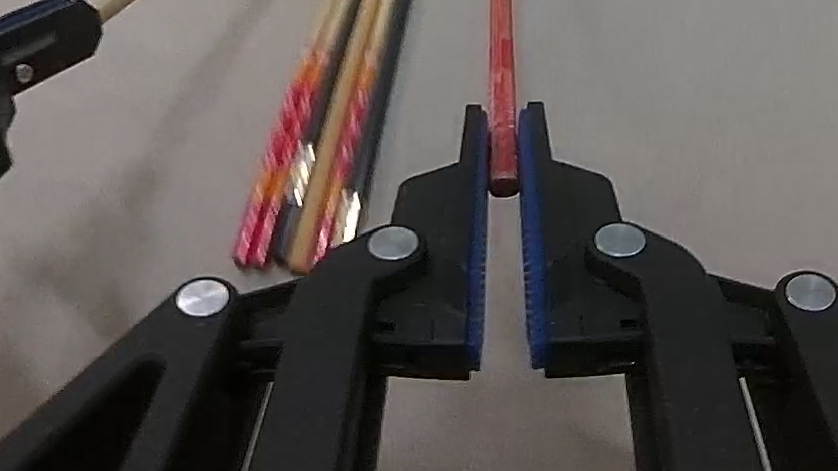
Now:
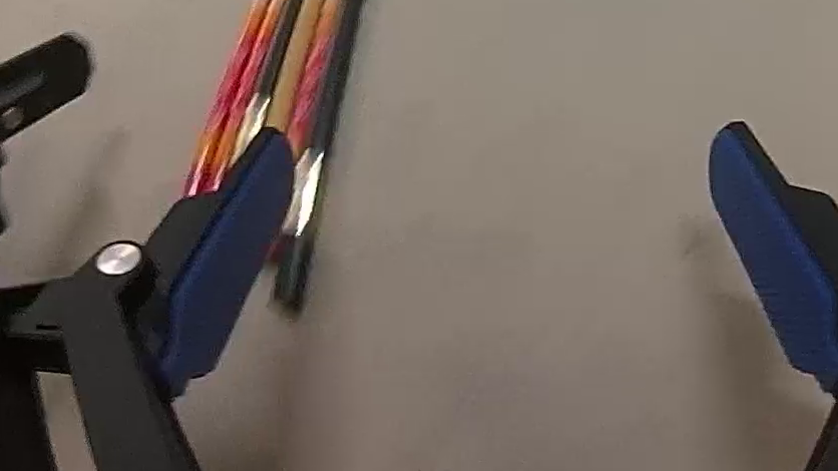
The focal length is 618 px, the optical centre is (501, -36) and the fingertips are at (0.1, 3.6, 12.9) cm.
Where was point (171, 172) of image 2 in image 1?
[226, 219]
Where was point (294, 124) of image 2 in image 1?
[338, 169]
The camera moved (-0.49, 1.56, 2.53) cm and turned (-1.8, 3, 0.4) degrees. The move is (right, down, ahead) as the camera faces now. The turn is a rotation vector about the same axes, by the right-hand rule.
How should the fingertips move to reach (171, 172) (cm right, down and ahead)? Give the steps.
In image 1: (226, 219)
Lens distortion: too large to triangulate
Depth ≈ 14.6 cm
Right of the camera ≈ -9.1 cm
Down from the camera ≈ 5.8 cm
From the fingertips = (right, down, depth) - fingertips = (-9.1, 5.8, 14.6) - (0.1, 3.6, 12.9) = (-9.2, 2.2, 1.7) cm
Between the fingers? no
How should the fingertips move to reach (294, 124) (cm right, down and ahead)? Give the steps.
In image 1: (338, 169)
Lens distortion: too large to triangulate
Depth ≈ 15.1 cm
Right of the camera ≈ -5.4 cm
Down from the camera ≈ 4.2 cm
From the fingertips = (right, down, depth) - fingertips = (-5.4, 4.2, 15.1) - (0.1, 3.6, 12.9) = (-5.5, 0.6, 2.2) cm
Between the fingers? no
